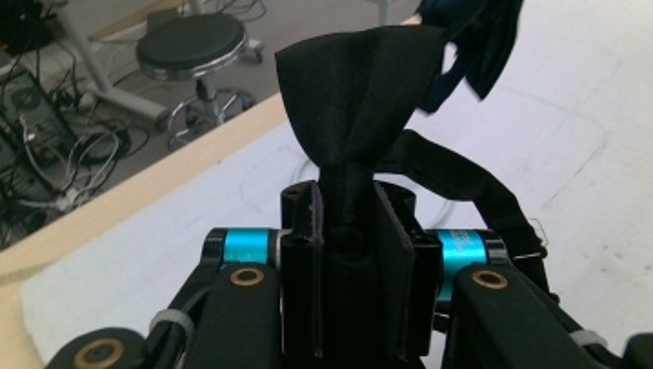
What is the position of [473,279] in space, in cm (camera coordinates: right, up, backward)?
(2.6, -1.7, -7.1)

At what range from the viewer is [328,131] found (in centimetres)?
8.6

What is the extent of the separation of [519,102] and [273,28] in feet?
6.181

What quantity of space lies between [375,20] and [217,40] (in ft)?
3.893

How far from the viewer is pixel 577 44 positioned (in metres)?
0.471

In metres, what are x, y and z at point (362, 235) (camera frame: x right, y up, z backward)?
(0.008, -0.011, -0.088)

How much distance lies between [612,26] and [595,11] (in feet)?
0.139

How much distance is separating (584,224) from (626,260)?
3.5 centimetres

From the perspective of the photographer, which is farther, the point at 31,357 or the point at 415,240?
the point at 31,357

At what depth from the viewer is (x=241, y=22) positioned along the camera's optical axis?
3.733 feet

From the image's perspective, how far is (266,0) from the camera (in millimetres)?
2338

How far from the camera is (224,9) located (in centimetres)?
231.9

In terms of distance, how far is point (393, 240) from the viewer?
0.080 meters

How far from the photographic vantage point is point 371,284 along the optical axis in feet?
0.275

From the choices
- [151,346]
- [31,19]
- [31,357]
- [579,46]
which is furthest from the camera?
[31,19]

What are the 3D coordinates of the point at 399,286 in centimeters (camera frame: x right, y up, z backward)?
(1.4, -2.0, -7.7)

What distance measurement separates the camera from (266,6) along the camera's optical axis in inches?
89.84

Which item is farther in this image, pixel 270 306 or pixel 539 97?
pixel 539 97

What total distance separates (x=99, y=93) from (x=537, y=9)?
1.686 meters

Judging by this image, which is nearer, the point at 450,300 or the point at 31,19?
the point at 450,300

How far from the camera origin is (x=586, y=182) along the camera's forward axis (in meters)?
0.324

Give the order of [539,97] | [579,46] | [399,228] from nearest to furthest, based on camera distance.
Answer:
[399,228], [539,97], [579,46]

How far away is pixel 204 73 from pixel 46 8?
6.023 ft
